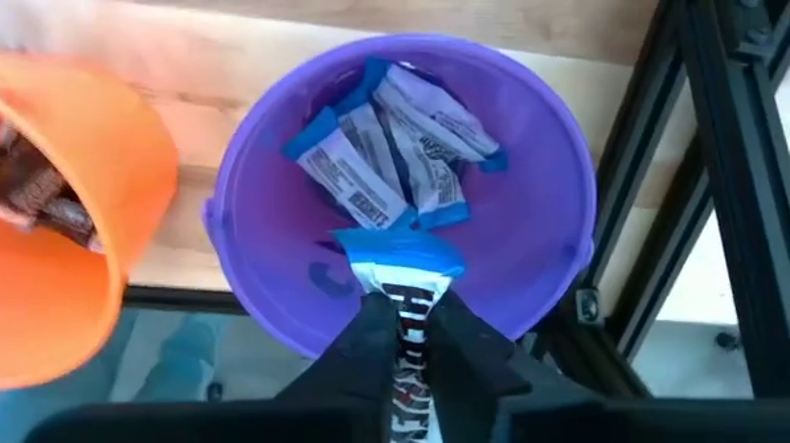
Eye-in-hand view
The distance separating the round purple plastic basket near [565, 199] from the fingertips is one hundred four millimetres.
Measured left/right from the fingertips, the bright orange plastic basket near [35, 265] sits two hundred nine millimetres left.
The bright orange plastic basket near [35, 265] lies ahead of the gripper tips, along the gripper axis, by one hundred thirty millimetres.
